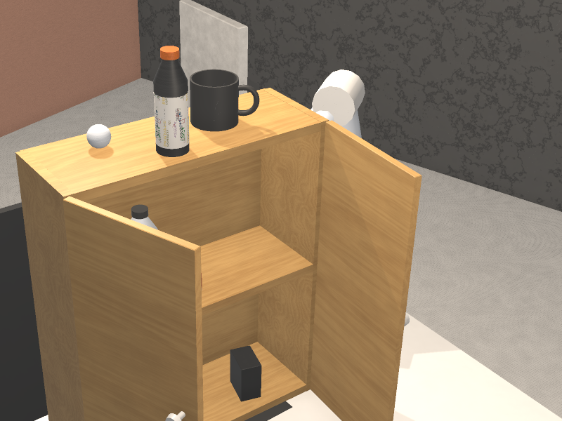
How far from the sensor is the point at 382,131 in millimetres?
4805

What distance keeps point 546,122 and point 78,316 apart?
10.538 ft

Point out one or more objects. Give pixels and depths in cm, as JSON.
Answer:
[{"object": "ball", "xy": [98, 136], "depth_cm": 151.8}, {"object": "mug", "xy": [217, 101], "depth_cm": 158.7}]

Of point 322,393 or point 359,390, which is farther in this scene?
point 322,393

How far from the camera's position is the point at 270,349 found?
204.3cm

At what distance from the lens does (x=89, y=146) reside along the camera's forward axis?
154.7 cm

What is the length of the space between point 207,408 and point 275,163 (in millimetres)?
516

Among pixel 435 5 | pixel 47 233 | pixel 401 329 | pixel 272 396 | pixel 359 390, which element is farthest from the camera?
pixel 435 5

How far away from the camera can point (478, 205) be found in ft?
14.490

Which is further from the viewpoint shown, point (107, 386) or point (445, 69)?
point (445, 69)

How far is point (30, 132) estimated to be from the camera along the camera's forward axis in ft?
16.315

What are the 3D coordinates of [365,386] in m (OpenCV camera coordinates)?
(0.161, 0.336, 1.778)

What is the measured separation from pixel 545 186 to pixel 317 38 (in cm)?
137.3

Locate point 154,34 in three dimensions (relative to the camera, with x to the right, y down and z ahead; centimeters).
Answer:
(-73.9, -103.2, 547.6)

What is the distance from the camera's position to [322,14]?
4.736 meters

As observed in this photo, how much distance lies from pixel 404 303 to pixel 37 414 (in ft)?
3.805

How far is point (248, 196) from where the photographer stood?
1878mm

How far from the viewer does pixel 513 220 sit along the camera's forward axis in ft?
14.123
